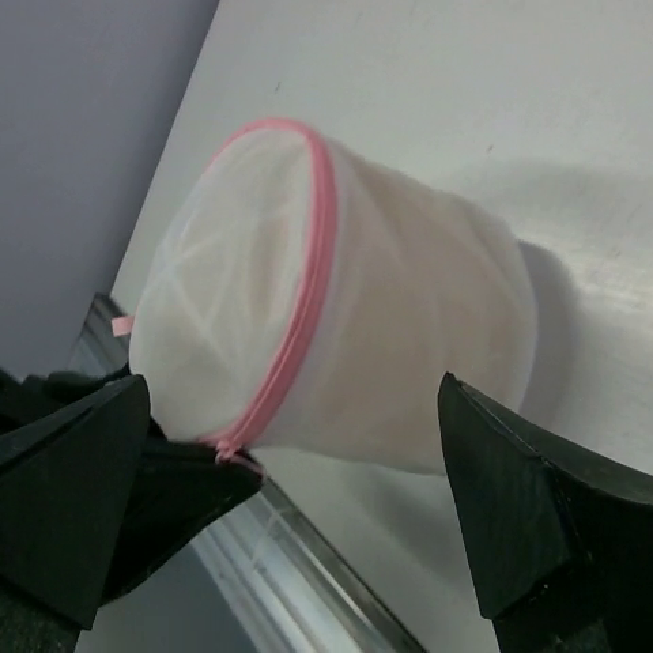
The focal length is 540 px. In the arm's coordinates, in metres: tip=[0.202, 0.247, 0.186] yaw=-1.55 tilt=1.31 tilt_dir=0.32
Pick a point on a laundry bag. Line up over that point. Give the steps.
Laundry bag: at (319, 286)
Where the gripper would land: (570, 435)
Offset right in the picture ~ -0.013 m
Offset up in the picture ~ 0.041 m
Picture right, in the arm's axes = (cos(yaw), sin(yaw)) = (cos(-1.55), sin(-1.55)) = (0.021, -1.000)
Picture up, in the arm's axes = (-sin(yaw), cos(yaw)) = (1.000, 0.021)
Move = offset right * picture right + offset up * picture up = -0.013 * (0.021, -1.000) + 0.041 * (1.000, 0.021) = (0.041, 0.014) m
Target = tip + move = (0.202, 0.247) + (0.041, 0.014) = (0.243, 0.261) m
Length of the move = sqrt(0.041**2 + 0.014**2) = 0.043 m
Lined up before moving (within 0.02 m)? 0.043 >= 0.02, so no
